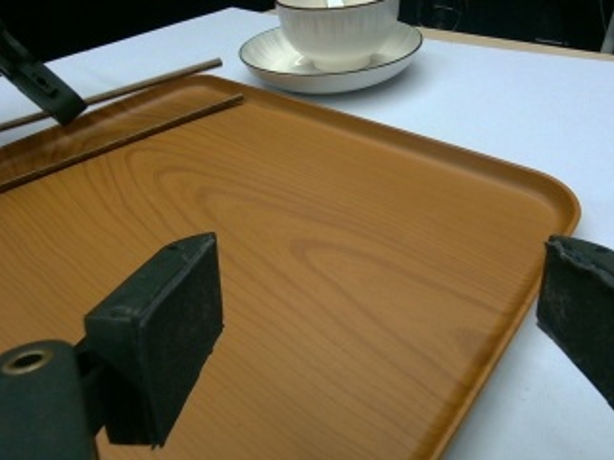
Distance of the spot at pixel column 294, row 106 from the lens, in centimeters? It's 35.0 cm away.
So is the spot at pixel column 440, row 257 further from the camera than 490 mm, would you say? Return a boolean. false
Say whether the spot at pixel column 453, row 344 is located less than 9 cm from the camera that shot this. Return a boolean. false
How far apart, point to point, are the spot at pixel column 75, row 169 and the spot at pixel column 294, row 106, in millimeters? Around 175 mm, point to point.
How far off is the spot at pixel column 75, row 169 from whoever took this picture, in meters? Roughly 0.329 m from the viewpoint.
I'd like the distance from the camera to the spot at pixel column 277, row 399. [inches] The camera is 6.5 in from the spot at pixel column 277, row 399.
